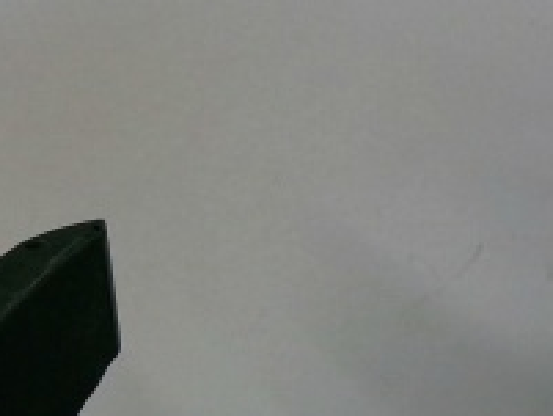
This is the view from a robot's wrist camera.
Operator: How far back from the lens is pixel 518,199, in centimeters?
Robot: About 15.1 cm
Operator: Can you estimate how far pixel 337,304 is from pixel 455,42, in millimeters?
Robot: About 102 mm
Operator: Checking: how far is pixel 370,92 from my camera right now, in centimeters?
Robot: About 19.4 cm
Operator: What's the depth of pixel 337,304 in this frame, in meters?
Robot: About 0.151 m
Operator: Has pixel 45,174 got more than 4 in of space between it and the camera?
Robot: Yes
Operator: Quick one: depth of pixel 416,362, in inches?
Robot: About 5.3 in
